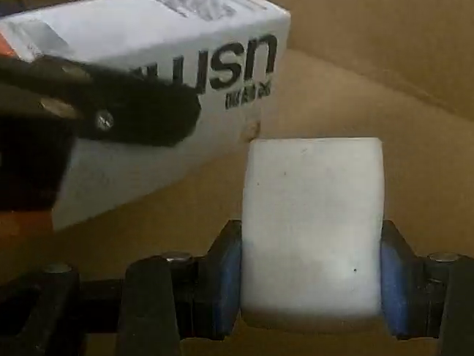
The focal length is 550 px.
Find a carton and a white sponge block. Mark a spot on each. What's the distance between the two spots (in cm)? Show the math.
Carton: pixel (472, 40), depth ≈ 22.7 cm
White sponge block: pixel (314, 195), depth ≈ 13.3 cm
Offset in the image plane ≈ 8.6 cm
Depth offset = 22.7 - 13.3 = 9.4 cm
Straight-line distance = √(offset in the image plane² + depth offset²) = √(8.6² + 9.4²) = 12.7 cm
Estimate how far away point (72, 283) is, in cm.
8.1
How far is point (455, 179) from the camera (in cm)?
24.8
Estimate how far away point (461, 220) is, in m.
0.23
